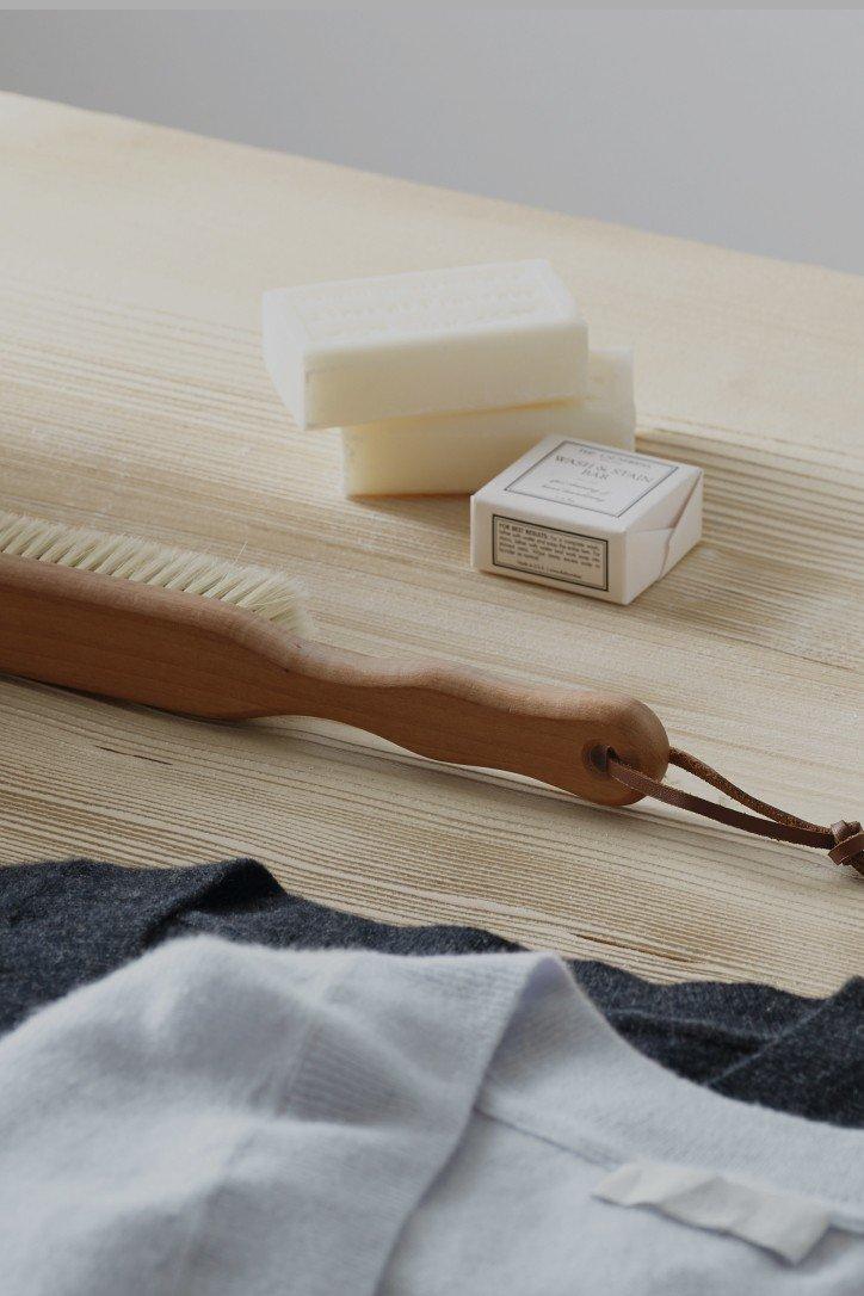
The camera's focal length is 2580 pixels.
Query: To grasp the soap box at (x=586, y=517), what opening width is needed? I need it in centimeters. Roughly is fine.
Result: 5 centimeters
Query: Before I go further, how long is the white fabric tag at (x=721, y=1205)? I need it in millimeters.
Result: 48 millimeters
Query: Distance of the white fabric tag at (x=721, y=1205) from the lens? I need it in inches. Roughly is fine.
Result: 21 inches
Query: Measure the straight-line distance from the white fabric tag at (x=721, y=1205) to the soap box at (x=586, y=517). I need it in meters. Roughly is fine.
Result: 0.30 meters
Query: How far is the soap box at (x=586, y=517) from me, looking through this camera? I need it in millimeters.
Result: 792 millimeters
